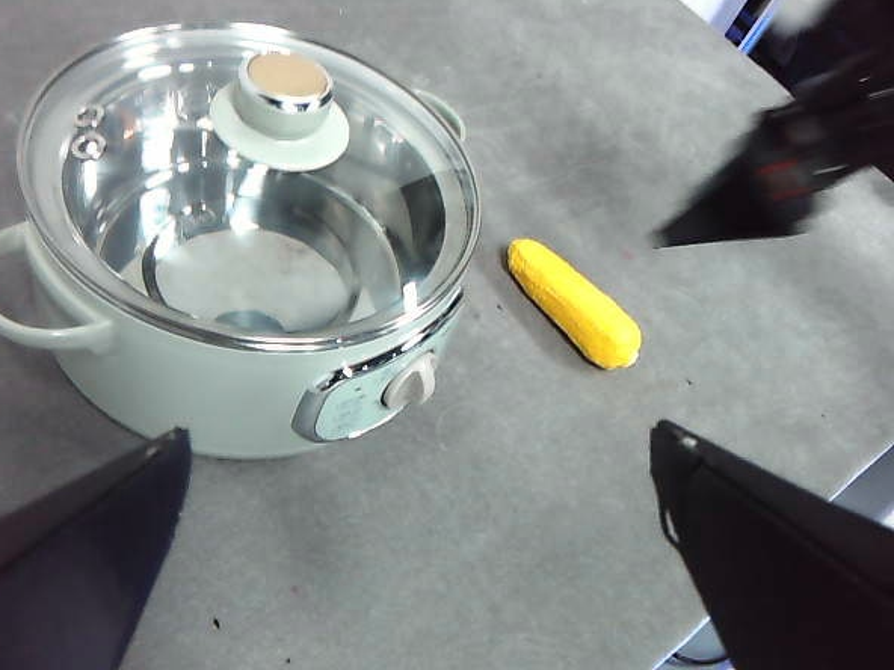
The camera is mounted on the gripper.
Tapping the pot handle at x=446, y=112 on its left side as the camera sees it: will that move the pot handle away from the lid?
yes
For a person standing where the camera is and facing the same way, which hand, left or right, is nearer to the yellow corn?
right
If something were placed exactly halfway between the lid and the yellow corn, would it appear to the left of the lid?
no
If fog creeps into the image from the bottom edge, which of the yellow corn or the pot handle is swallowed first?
the yellow corn
